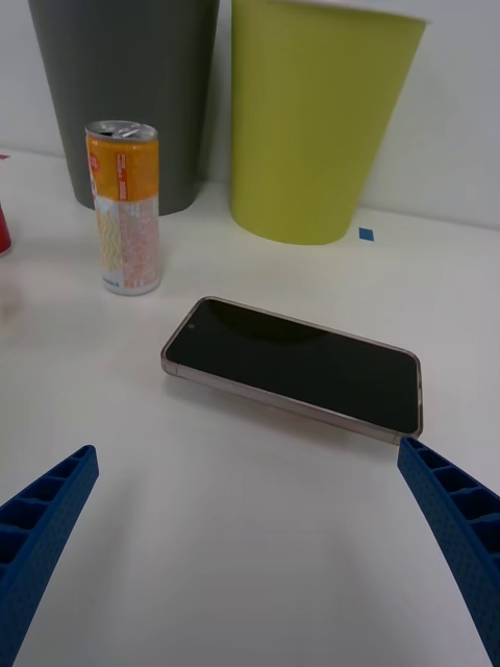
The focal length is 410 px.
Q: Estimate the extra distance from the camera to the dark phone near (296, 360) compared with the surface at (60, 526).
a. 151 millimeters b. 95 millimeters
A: a.
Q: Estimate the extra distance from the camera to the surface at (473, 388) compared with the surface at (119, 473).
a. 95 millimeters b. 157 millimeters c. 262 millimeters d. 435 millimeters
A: a.
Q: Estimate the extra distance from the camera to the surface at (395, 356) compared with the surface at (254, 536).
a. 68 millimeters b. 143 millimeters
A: a.
